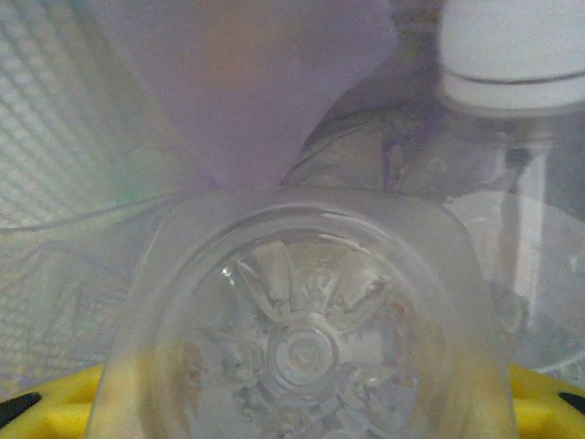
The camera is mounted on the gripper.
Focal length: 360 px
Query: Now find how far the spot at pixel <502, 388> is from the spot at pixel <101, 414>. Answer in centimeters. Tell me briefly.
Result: Roughly 7.1 centimeters in a straight line.
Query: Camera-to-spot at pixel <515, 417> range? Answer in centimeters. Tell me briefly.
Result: About 5.8 centimeters from the camera.
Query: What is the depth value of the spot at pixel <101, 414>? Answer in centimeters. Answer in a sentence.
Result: The spot at pixel <101, 414> sits about 5.9 centimeters away.
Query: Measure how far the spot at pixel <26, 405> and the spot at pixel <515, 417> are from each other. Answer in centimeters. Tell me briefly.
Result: 8.2 centimeters
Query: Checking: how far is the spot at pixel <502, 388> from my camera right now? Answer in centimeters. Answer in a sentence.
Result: The depth is 6.6 centimeters.
